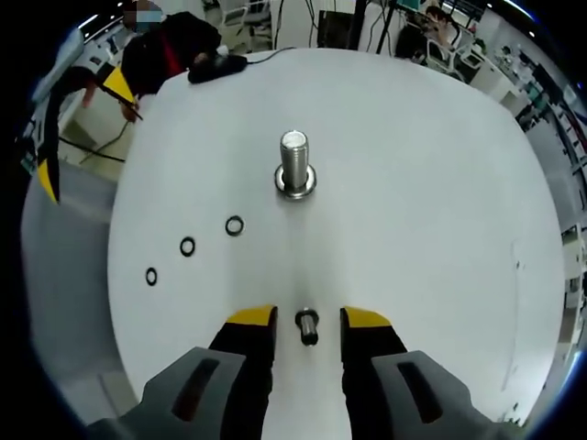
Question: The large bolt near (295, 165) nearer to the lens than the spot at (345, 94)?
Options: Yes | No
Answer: Yes

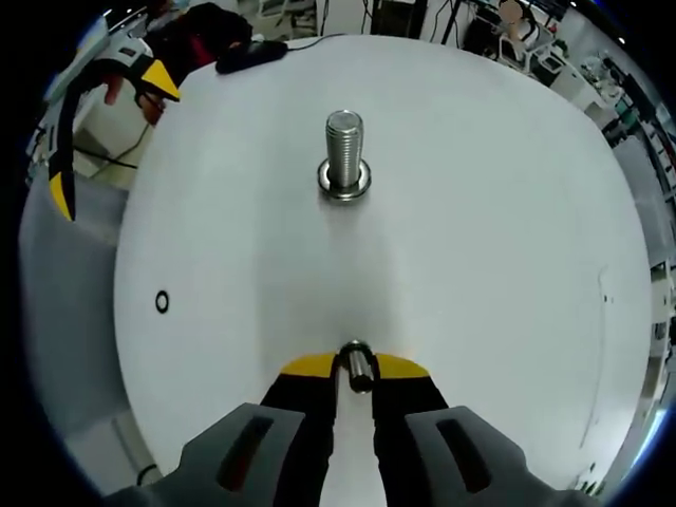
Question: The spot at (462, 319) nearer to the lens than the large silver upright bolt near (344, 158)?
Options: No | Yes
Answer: No

